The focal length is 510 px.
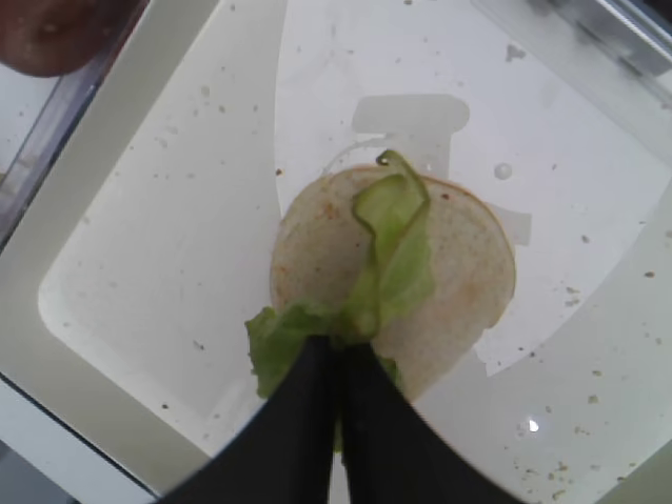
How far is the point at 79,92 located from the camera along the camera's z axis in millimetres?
177

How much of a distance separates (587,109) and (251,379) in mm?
164

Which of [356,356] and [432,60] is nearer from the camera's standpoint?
[356,356]

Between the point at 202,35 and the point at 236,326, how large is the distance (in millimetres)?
113

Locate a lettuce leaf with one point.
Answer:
[389, 263]

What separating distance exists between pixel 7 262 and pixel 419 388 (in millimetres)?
166

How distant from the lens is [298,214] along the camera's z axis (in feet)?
0.624

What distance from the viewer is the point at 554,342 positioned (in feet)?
0.642

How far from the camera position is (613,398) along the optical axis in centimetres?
19.8

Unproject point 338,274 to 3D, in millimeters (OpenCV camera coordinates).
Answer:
(1, 8, 190)

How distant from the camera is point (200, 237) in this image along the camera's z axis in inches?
8.09

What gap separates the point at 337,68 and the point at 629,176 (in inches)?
4.25

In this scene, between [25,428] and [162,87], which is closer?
[162,87]

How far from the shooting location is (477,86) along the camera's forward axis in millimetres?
177

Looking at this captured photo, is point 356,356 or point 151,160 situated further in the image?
point 151,160

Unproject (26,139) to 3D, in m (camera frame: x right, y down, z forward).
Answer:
(-0.116, -0.042, 0.193)

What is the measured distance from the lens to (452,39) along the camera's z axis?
174 millimetres

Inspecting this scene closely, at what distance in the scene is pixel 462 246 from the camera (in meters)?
0.180
